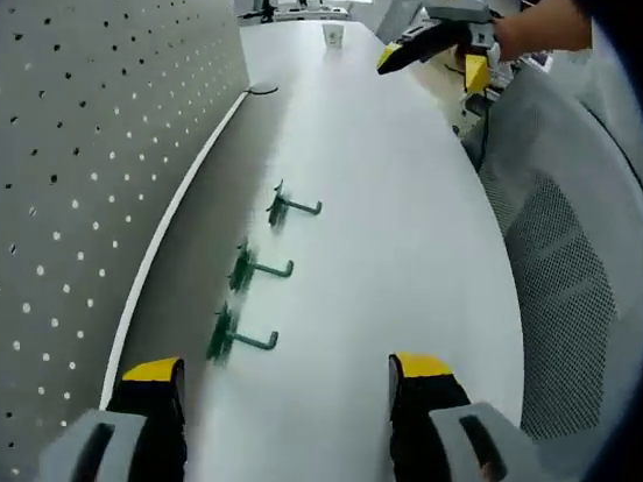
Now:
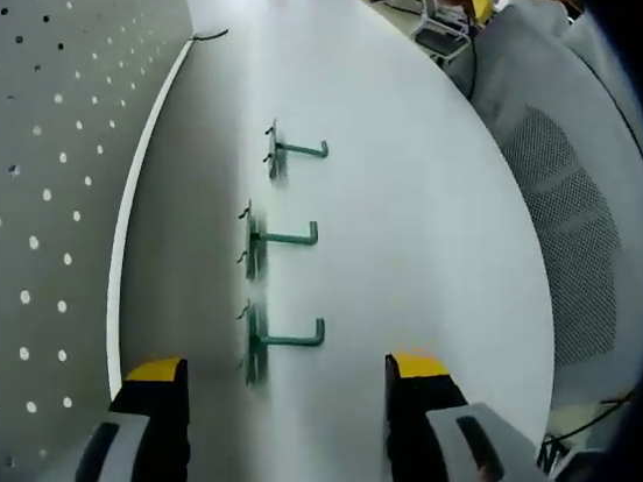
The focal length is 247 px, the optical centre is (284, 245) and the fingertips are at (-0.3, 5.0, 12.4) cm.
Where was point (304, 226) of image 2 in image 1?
[284, 263]
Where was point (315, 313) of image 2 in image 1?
[273, 326]
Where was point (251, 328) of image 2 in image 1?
[220, 322]
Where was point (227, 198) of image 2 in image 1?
[234, 231]
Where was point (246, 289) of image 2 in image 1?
[228, 296]
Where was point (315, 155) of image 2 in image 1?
[309, 212]
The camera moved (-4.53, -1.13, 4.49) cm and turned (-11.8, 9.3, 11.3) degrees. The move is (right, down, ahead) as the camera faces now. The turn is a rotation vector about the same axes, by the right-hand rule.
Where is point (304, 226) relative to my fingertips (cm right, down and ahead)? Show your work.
In image 1: (284, 263)
Lens distortion: small
Without the rotation = (284, 263) rotated by (11.8, -9.3, -11.3) degrees = (242, 216)
Parallax in x = 242 - 304 = -62 px
Pixels from centre = 242 - 284 = -42 px
Depth = (focal length * move right - pixels from centre * move ahead) / parallax = (247 * (-4.53) - (-42) * 4.49) / (-62) = (-1118.91 - (-188.58)) / (-62) = -930.33 / (-62) = 15.0 cm
Right of the camera = (x - centre x) * depth / focal length = (304 - 284) * 15.0 / 247 = 1.2 cm
Down from the camera = (y - centre y) * depth / focal length = (226 - 245) * 15.0 / 247 = -1.2 cm
From the fingertips = (right, down, depth) - fingertips = (1.2, -1.2, 15.0) - (-0.3, 5.0, 12.4) = (1.5, -6.2, 2.6) cm
Between the fingers? no
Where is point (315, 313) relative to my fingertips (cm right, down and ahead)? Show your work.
In image 1: (273, 326)
Lens distortion: small
Without the rotation = (273, 326) rotated by (11.8, -9.3, -11.3) degrees = (245, 278)
Parallax in x = 245 - 315 = -70 px
Pixels from centre = 245 - 284 = -39 px
Depth = (focal length * move right - pixels from centre * move ahead) / parallax = (247 * (-4.53) - (-39) * 4.49) / (-70) = (-1118.91 - (-175.11)) / (-70) = -943.8 / (-70) = 13.5 cm
Right of the camera ≈ 1.7 cm
Down from the camera ≈ 3.9 cm
From the fingertips = (right, down, depth) - fingertips = (1.7, 3.9, 13.5) - (-0.3, 5.0, 12.4) = (2.0, -1.1, 1.1) cm
Between the fingers? maybe
